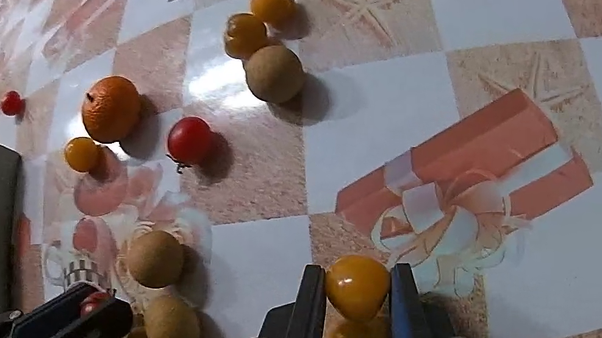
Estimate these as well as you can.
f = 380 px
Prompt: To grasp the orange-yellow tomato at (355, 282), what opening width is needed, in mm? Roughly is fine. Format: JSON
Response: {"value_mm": 20}

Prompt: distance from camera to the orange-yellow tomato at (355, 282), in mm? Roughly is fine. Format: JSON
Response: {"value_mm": 111}

